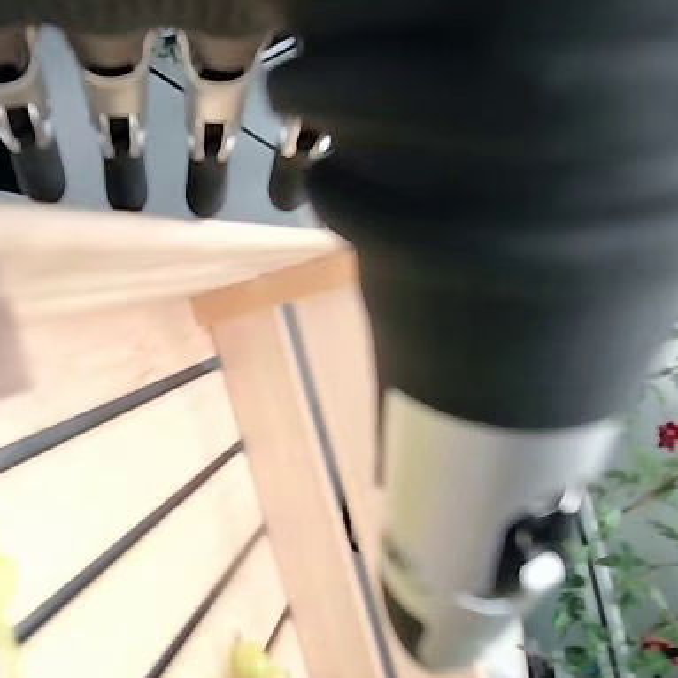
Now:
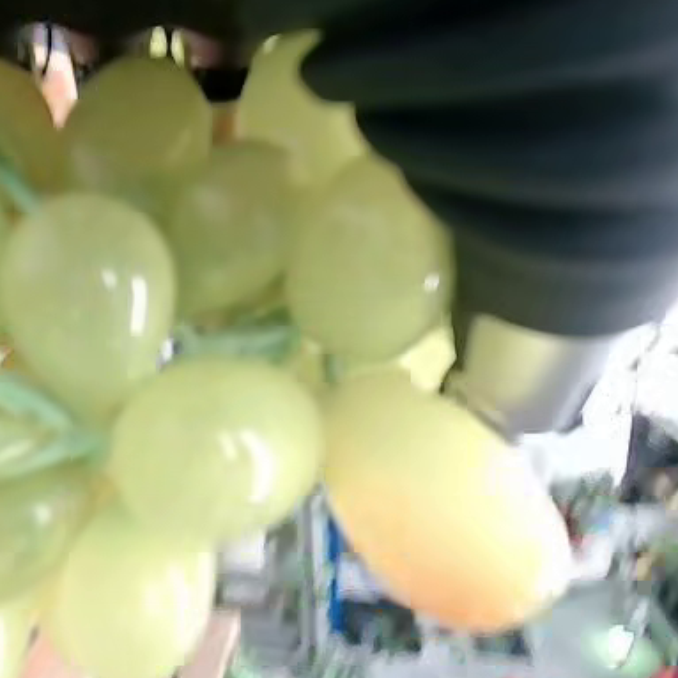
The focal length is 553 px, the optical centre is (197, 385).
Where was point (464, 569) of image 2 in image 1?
out of view
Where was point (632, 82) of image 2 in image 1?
on the gripper
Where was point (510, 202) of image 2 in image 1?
on the gripper
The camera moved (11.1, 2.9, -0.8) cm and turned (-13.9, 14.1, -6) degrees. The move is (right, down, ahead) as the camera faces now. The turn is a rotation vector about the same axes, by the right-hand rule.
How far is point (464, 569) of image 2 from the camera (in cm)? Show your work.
In image 1: out of view, so can't triangulate
Depth by eye ≈ 7.9 cm
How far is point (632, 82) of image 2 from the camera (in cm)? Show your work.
In image 1: it moves with the camera, so can't triangulate
Depth by eye ≈ 4.6 cm
